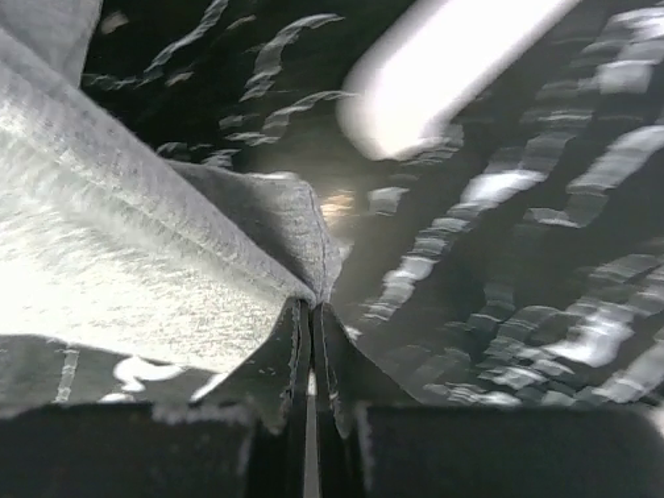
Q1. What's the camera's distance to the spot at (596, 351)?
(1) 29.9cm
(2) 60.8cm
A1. (1) 29.9cm

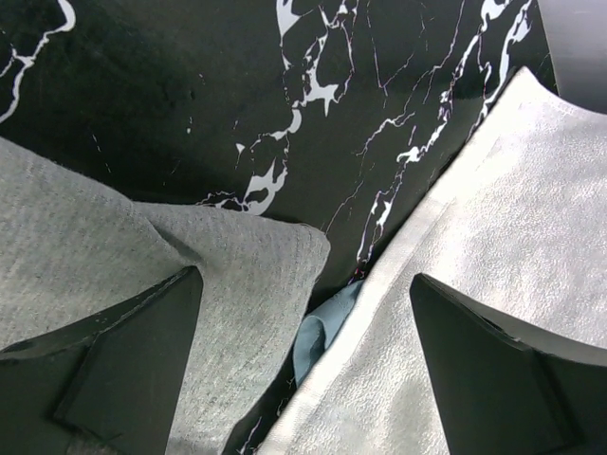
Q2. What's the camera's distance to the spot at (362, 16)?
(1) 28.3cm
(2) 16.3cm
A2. (2) 16.3cm

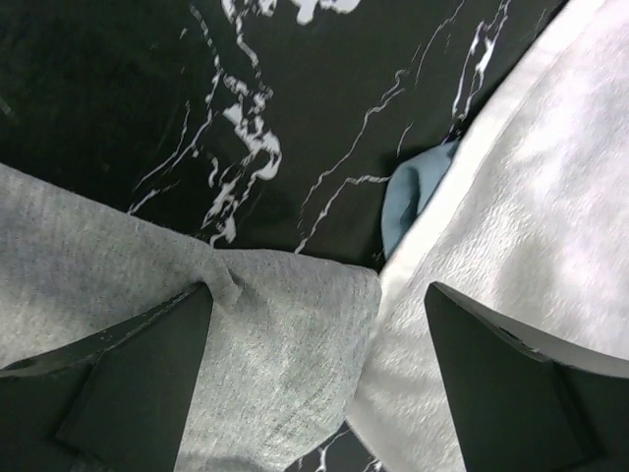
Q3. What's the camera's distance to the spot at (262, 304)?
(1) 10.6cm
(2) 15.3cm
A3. (2) 15.3cm

